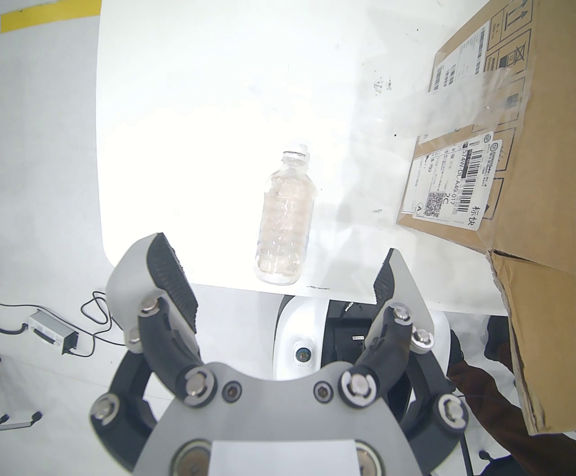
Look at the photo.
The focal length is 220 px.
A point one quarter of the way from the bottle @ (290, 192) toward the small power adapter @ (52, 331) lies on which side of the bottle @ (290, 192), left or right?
left

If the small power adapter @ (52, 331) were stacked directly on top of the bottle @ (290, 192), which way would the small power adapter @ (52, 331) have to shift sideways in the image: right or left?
right

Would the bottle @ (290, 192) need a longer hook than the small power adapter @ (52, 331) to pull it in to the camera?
no

